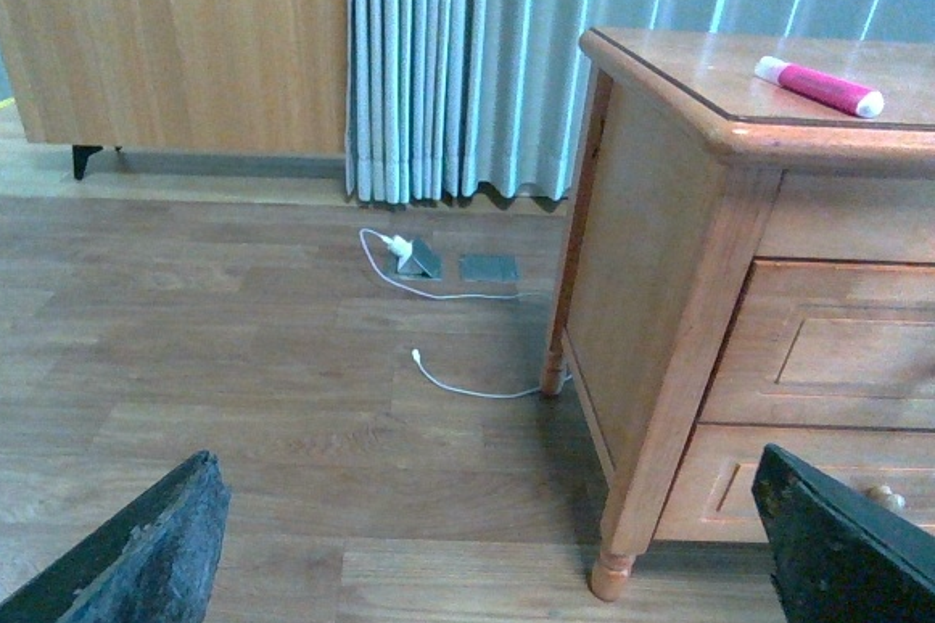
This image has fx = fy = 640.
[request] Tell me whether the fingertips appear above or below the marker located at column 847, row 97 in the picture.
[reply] below
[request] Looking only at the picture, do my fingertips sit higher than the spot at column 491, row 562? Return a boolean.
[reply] true
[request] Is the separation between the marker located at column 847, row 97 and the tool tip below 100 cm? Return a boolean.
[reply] true
